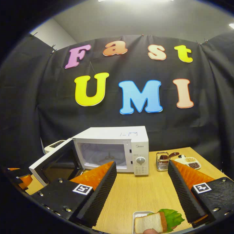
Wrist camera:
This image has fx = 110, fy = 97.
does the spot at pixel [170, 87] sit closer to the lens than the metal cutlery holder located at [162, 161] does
No

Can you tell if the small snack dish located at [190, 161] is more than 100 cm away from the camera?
No

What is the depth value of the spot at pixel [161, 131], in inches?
30.1 in

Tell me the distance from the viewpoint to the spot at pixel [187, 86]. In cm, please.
72.0 cm

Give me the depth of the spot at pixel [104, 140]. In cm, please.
45.8 cm

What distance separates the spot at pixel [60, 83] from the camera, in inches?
35.0 in

